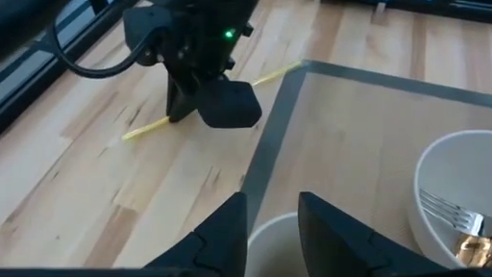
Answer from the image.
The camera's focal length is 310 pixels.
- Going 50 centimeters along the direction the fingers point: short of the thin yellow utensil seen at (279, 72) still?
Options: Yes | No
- No
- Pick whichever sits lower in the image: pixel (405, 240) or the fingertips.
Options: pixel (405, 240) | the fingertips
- pixel (405, 240)
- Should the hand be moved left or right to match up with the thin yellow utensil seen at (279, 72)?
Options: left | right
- right
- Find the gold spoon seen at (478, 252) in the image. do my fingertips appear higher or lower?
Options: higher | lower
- higher
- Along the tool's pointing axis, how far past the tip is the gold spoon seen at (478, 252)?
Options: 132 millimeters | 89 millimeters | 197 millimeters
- 132 millimeters
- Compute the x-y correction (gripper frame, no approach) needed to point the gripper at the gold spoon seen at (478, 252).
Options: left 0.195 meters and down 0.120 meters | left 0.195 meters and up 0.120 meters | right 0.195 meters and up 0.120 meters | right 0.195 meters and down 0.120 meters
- right 0.195 meters and down 0.120 meters
